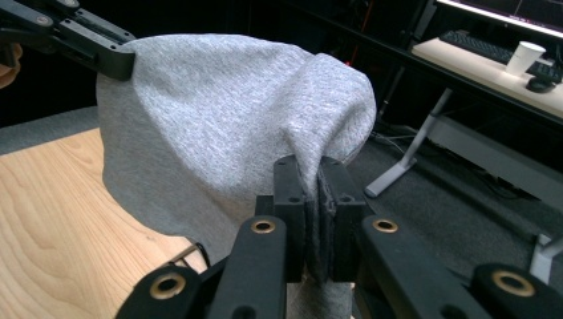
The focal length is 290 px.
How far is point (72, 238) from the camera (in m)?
0.38
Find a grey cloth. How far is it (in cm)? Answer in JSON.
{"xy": [231, 103], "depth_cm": 17.7}
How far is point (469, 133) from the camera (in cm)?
140.9
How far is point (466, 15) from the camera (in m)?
1.23
